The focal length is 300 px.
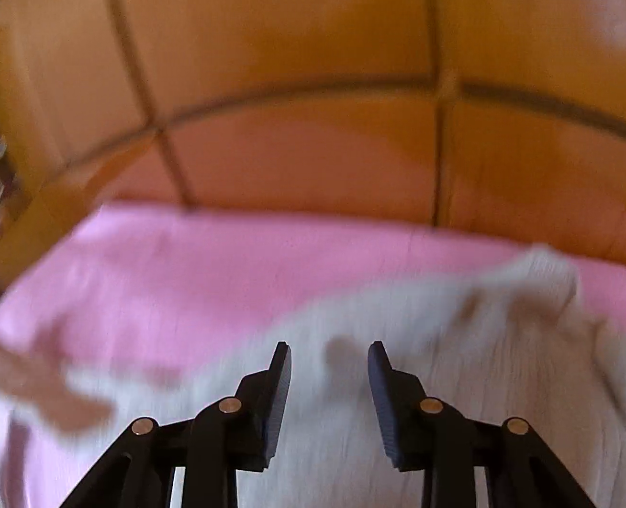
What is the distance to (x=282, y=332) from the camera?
0.685ft

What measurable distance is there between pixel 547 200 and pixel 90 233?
2.682ft

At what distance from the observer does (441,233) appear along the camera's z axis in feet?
1.074

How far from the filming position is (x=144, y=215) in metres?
0.515

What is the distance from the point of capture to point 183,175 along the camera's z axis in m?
0.439

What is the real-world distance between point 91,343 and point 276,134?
0.365 m

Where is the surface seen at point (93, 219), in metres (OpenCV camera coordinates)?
(-0.544, -0.100, 0.582)

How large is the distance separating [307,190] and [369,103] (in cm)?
14.5

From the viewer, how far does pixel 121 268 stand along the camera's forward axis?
40.6 cm

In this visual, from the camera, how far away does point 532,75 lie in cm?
17.1

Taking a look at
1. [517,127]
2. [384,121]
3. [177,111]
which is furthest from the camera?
[177,111]

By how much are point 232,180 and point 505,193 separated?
357mm

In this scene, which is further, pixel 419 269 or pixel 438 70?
pixel 419 269

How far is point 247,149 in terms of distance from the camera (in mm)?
365

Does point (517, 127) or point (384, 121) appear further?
point (384, 121)

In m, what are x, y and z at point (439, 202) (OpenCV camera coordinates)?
(0.144, -0.062, 0.314)

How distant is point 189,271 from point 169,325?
0.284 ft

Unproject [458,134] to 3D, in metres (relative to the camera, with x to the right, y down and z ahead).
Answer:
(0.142, -0.122, 0.251)

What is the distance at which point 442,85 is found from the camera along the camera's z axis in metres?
0.224

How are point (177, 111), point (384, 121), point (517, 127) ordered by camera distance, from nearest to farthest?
1. point (517, 127)
2. point (384, 121)
3. point (177, 111)

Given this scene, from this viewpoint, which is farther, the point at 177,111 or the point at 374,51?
the point at 177,111

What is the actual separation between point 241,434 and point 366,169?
1.007 ft

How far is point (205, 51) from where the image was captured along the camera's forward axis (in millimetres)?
274
